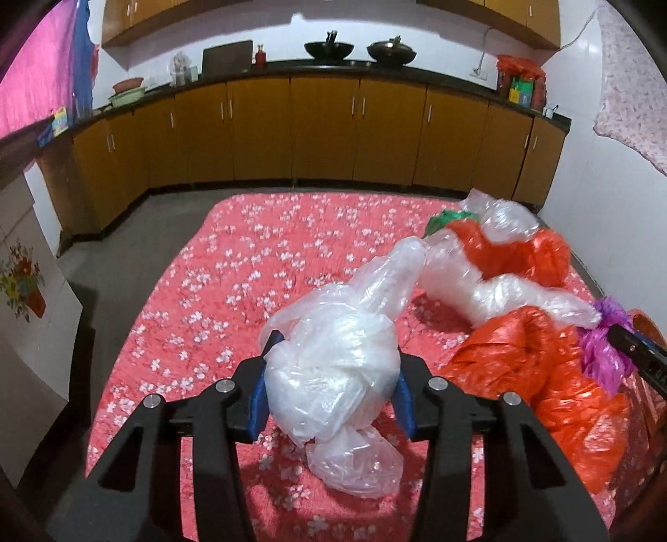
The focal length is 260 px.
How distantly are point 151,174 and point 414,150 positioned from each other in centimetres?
178.3

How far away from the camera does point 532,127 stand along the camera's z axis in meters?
1.104

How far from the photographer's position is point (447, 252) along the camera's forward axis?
0.165 metres

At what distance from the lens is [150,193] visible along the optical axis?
155.2 centimetres

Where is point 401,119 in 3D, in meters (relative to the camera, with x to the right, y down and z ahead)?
(0.381, -0.845, 1.231)

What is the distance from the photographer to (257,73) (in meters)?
1.053

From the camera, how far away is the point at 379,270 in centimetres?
10.9

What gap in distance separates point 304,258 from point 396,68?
1650mm

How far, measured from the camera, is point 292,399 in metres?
0.077

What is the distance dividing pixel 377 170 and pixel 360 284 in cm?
149.9

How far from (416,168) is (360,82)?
617mm

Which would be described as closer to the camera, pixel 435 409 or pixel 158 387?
pixel 435 409

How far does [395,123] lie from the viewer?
124.9 centimetres

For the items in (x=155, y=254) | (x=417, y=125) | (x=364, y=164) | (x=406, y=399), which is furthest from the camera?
(x=364, y=164)

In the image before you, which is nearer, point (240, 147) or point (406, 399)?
point (406, 399)

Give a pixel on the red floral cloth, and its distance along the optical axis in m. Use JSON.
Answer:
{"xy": [217, 300], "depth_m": 0.208}

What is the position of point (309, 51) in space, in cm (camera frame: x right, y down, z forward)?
(-14.7, -133.3, 114.2)

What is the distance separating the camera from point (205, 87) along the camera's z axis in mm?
1075
